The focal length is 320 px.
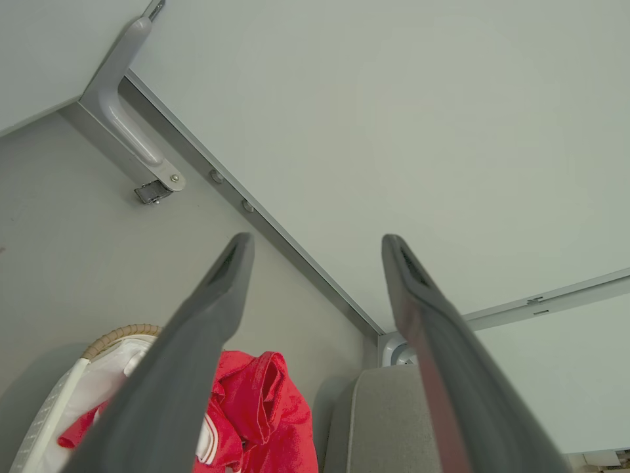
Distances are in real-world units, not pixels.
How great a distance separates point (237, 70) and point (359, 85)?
0.209 meters

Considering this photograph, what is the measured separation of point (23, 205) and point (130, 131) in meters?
0.185

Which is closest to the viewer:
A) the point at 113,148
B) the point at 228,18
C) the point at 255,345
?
the point at 228,18

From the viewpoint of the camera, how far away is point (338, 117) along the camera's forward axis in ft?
1.837

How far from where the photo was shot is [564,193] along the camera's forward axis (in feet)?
1.910

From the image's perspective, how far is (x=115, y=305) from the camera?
0.477 metres

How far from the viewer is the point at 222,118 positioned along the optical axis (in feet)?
1.946

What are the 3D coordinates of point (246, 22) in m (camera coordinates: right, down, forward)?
(-0.106, -0.334, 0.480)

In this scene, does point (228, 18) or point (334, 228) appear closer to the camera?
point (228, 18)

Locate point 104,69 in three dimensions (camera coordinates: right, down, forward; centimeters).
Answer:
(-29.6, -23.5, 42.9)

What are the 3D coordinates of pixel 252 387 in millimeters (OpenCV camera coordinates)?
(-80, 196, 416)

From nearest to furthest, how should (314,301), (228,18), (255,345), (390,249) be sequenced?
(390,249), (228,18), (255,345), (314,301)

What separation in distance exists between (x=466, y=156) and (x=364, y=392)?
19.62 inches

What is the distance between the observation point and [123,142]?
1.648 feet

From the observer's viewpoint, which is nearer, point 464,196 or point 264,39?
point 264,39

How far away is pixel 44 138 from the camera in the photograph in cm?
47.6

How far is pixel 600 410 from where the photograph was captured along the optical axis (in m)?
1.038

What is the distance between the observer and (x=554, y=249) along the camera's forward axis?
2.199 feet

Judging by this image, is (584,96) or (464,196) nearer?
(584,96)

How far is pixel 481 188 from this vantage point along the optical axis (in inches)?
23.88

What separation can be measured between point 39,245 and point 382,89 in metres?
0.562

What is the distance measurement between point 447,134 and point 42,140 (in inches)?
25.91

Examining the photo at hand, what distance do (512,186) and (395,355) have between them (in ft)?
1.938
